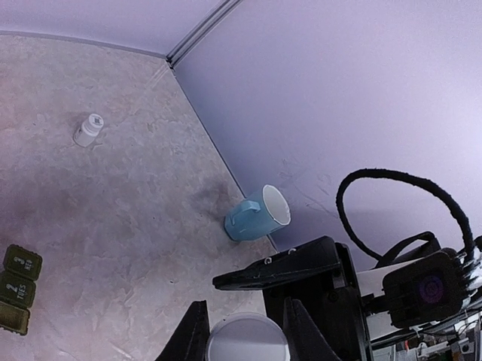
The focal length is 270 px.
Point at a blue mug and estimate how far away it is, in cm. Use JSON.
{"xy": [263, 213], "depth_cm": 44.9}
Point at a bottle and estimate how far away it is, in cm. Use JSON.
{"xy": [93, 124], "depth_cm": 32.5}
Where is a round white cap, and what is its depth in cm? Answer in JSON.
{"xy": [246, 336], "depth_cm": 9.0}
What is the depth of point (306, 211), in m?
0.652
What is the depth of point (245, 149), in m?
0.697
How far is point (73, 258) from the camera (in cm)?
26.6
